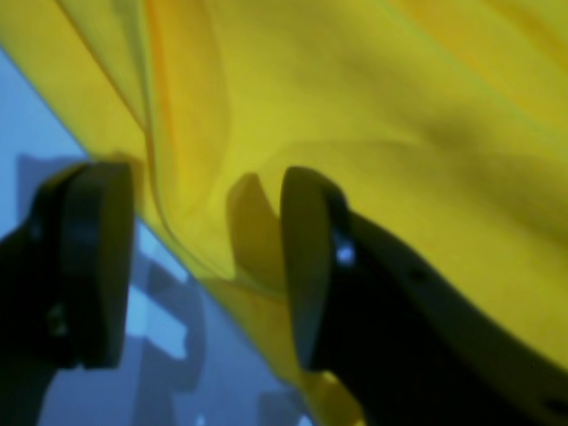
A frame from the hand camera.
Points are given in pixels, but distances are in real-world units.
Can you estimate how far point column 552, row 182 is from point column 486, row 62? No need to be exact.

About 4cm apart.

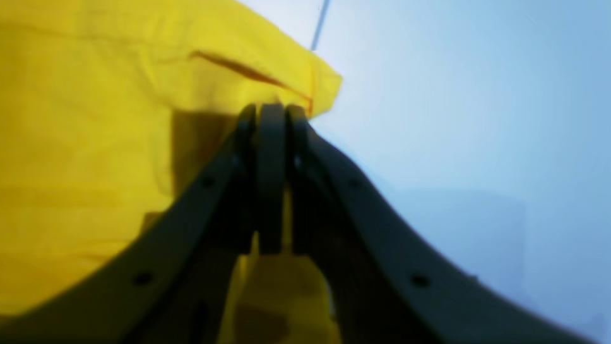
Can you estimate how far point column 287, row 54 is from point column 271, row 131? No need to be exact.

About 4cm apart.

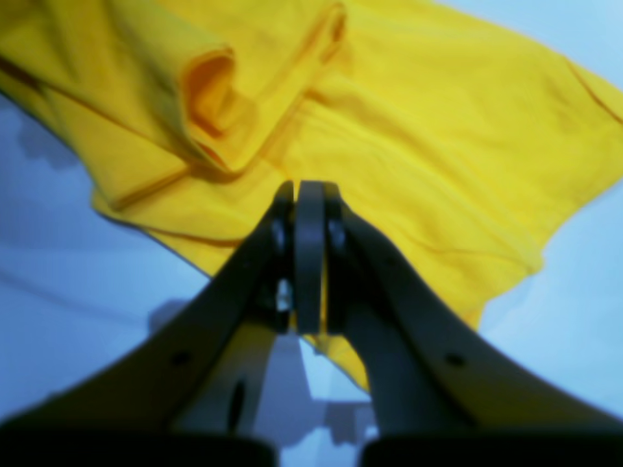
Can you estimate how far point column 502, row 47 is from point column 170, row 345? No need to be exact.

About 25cm apart.

